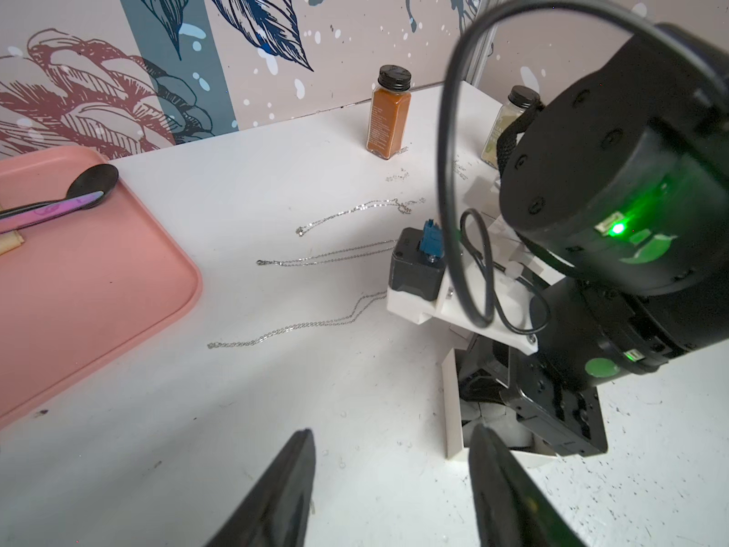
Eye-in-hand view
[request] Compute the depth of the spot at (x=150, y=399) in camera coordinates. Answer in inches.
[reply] 9.4
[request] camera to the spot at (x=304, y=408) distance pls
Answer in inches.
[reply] 9.6
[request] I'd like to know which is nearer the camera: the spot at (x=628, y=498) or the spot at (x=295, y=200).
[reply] spot at (x=628, y=498)
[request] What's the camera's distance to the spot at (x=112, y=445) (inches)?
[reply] 8.7
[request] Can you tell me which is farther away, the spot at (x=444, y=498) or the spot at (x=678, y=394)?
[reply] spot at (x=678, y=394)
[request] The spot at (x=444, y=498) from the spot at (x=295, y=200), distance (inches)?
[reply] 12.5
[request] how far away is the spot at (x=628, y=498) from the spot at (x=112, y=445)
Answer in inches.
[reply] 14.8
